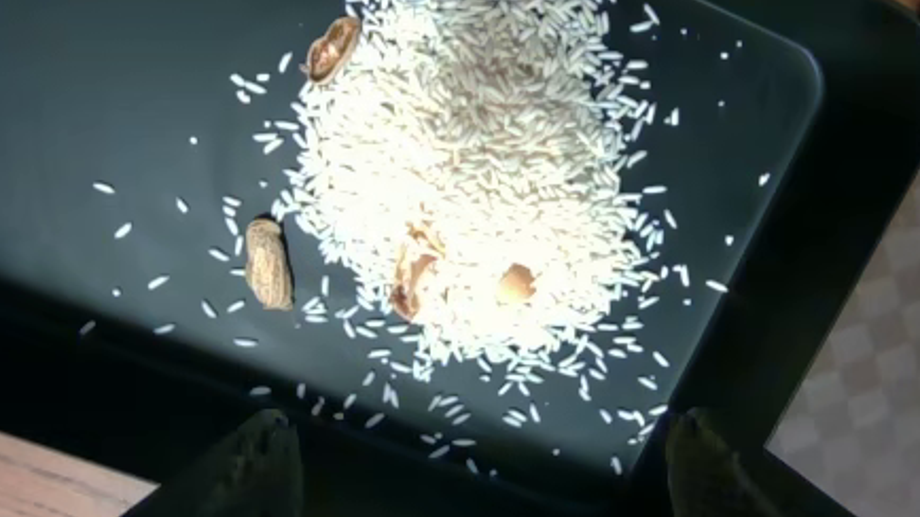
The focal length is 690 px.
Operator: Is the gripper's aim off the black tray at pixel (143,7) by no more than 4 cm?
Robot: no
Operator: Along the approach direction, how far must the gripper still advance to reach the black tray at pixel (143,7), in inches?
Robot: about 5.0 in
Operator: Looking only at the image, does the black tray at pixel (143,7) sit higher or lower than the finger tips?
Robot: higher
